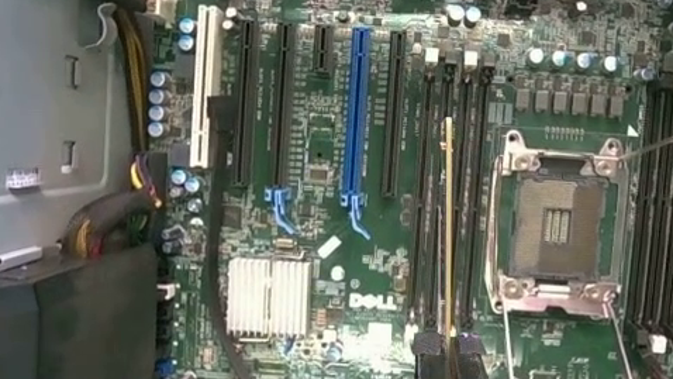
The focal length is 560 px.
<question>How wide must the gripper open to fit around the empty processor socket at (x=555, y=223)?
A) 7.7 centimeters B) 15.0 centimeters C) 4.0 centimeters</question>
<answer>A</answer>
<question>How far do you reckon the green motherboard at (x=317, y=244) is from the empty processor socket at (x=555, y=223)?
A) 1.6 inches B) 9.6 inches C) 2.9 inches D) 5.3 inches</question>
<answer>D</answer>
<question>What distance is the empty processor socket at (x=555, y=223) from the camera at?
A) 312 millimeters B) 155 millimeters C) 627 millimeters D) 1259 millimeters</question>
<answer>A</answer>
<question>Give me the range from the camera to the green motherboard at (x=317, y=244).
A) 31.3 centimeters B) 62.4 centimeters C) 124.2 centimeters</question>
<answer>A</answer>
